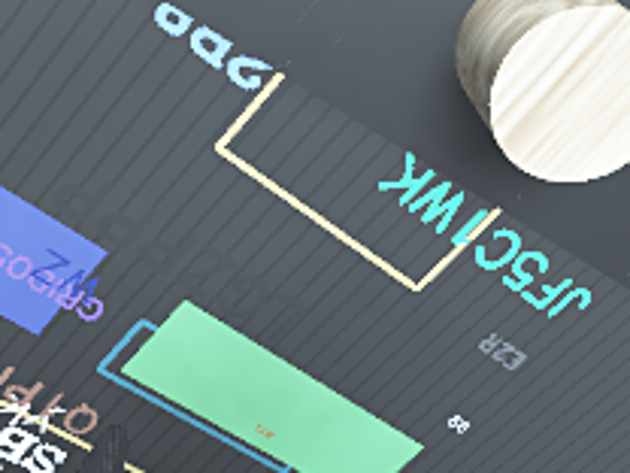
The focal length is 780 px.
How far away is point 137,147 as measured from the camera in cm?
26.9

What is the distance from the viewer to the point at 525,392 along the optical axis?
33.5cm

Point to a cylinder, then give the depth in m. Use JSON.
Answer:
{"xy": [564, 74], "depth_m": 0.210}

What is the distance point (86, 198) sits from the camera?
0.914 ft

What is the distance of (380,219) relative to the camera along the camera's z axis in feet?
0.946

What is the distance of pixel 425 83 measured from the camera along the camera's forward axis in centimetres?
25.9
